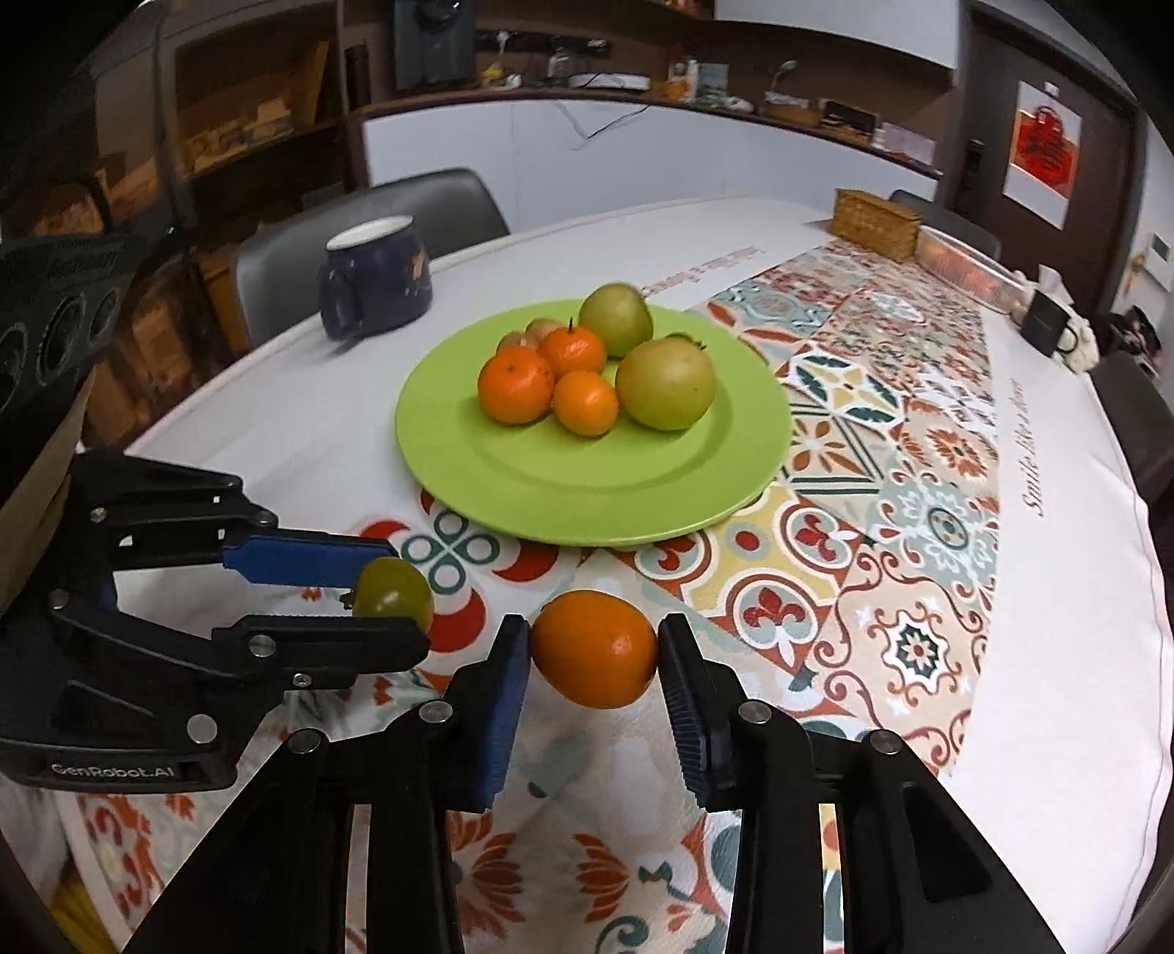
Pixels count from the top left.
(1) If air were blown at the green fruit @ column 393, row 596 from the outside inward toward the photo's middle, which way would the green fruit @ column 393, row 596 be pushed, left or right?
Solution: right
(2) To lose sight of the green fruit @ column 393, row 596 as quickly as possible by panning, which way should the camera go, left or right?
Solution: right
